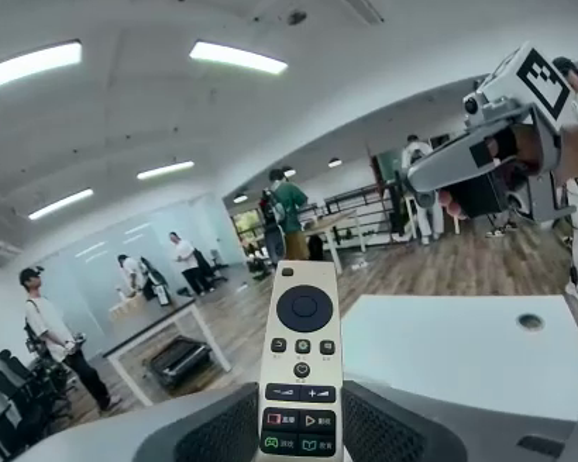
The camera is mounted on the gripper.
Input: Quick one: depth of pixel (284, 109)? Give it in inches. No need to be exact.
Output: 157
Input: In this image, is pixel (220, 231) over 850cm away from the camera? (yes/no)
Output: no
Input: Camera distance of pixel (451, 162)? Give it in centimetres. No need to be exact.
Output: 15
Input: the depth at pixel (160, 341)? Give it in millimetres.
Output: 2787
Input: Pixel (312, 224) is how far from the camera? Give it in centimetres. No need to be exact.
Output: 329
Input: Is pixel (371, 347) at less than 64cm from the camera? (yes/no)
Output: yes
